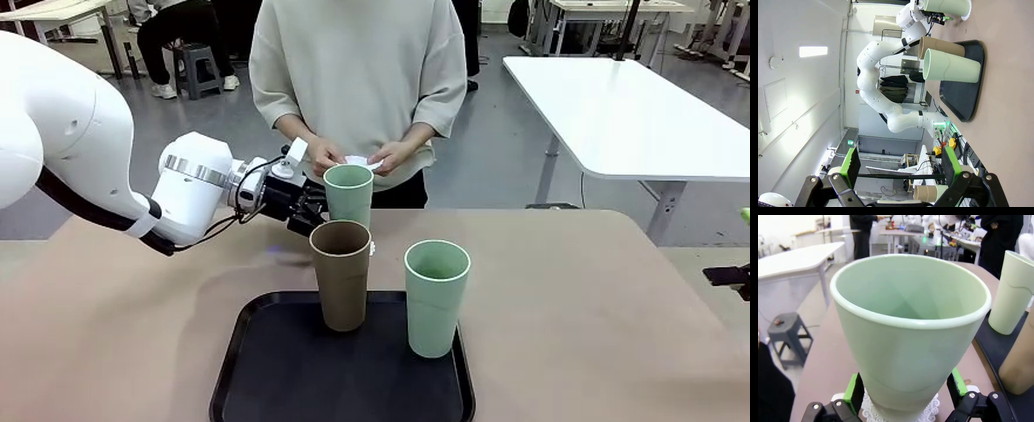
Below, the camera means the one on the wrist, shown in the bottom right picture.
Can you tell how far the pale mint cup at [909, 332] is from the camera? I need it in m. 0.052 meters
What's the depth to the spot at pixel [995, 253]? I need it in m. 0.984 meters
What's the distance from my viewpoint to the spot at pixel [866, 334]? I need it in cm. 5.7 centimeters
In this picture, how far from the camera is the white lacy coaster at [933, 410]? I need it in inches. 6.5 inches
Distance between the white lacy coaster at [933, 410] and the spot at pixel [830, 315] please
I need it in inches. 10.3 inches
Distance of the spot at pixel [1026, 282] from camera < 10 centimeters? No
